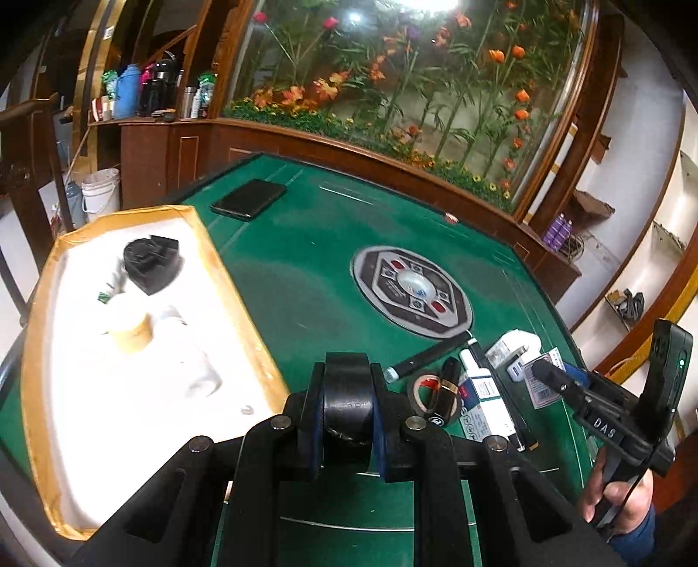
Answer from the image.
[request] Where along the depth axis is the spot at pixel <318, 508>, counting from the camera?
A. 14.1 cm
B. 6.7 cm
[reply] A
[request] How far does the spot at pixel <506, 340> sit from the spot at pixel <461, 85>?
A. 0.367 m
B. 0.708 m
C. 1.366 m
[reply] C
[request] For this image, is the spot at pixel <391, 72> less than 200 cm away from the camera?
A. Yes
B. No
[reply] A
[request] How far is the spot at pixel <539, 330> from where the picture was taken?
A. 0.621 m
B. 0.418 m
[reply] B
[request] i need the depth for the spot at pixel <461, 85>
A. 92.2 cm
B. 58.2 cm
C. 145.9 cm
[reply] A
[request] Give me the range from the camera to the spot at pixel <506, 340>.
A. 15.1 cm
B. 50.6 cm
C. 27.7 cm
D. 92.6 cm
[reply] C
